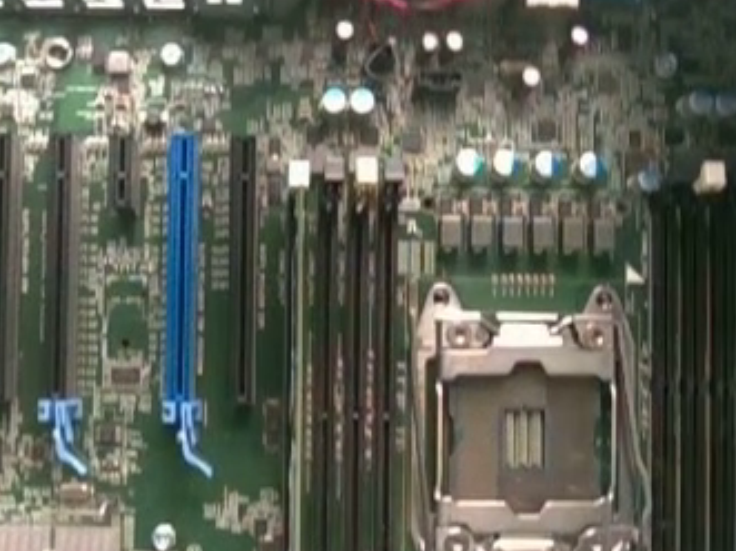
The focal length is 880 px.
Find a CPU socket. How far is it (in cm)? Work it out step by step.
Pixel: (519, 416)
Endpoints: (419, 435), (619, 435)
Span in pixels = 619 - 419 = 200 px
Real span: about 6.8 cm
Depth = focal length * real span / span in pixels = 880 * 6.8 / 200 = 29.9 cm
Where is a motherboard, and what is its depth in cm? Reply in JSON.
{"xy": [334, 345], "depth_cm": 29.7}
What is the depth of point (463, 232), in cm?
29.9
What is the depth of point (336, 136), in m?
0.302
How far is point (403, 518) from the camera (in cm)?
29.6
